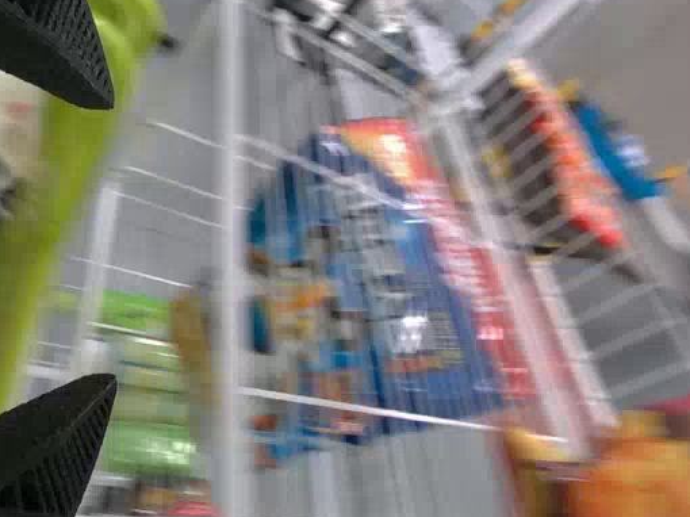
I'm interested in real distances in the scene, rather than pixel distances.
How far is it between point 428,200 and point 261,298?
0.168 m

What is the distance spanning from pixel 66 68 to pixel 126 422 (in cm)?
67.8

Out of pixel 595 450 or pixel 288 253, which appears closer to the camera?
pixel 595 450

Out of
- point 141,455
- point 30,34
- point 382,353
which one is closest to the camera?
point 30,34

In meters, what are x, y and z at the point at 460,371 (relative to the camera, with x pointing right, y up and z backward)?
(0.084, -0.083, -0.397)

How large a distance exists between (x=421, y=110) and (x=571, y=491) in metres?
0.409

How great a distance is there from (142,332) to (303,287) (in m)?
0.403

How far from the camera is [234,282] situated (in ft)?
0.823

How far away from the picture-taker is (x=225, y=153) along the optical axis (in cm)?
30.3

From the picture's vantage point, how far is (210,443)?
1.550 ft

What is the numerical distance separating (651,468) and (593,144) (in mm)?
1544

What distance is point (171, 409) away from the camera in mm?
736

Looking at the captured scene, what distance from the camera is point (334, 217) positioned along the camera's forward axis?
1.495 ft

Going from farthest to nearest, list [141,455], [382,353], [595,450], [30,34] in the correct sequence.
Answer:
1. [141,455]
2. [382,353]
3. [595,450]
4. [30,34]

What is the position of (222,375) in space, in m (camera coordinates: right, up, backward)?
(-0.052, -0.050, -0.228)

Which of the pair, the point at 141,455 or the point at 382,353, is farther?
the point at 141,455

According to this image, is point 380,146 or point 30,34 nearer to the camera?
point 30,34

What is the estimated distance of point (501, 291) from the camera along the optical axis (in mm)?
442

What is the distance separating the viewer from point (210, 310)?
48.9cm

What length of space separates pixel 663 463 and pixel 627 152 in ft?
5.363

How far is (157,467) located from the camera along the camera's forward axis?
69.1 cm

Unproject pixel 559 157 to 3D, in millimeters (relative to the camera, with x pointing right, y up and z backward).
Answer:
(497, 236, -1246)

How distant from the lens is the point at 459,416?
39.0cm
